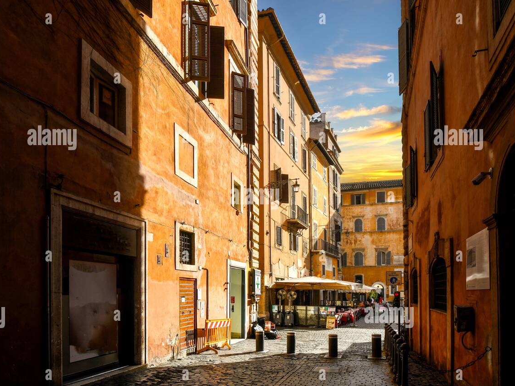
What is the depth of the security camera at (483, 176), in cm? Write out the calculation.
Endpoints: (471, 182), (493, 170)
Physical span ≈ 31.8 cm
Span in the image = √((493 - 471)² + (182 - 170)²) = 25 px
Focal length ≈ 530 px
Distance = focal length × physical span / span in the image = 530 × 31.8 / 25 = 674.2 cm
